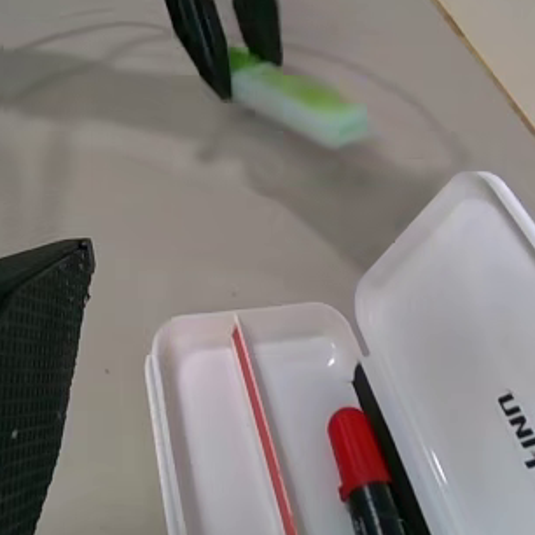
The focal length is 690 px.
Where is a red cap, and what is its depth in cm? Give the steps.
Location: (359, 458)
Edges: (337, 412), (365, 486)
Size in pixels = √((365 - 337)² + (486 - 412)²) = 79 px
Real size ≈ 2.9 cm
Distance = focal length × real size / size in pixels = 690 × 2.9 / 79 = 25.3 cm
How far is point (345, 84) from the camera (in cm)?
46.6
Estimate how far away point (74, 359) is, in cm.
9.5
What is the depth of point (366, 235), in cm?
36.0
